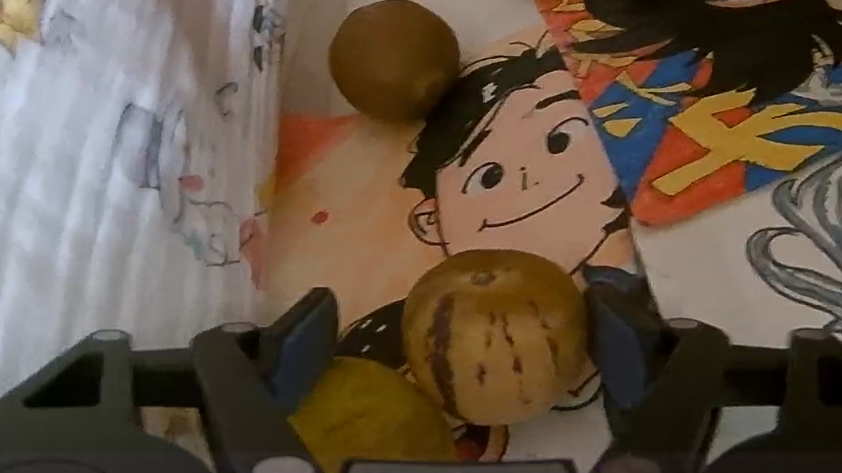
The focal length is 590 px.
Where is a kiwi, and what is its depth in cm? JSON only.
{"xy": [393, 61], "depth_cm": 24.2}
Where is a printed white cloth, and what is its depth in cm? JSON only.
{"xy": [13, 1], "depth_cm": 12.2}
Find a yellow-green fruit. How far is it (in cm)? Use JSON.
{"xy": [365, 416], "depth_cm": 12.8}
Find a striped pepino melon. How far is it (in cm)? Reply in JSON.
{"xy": [497, 336], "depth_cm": 12.9}
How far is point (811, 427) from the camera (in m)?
0.061
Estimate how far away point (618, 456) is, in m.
0.062
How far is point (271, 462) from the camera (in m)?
0.061
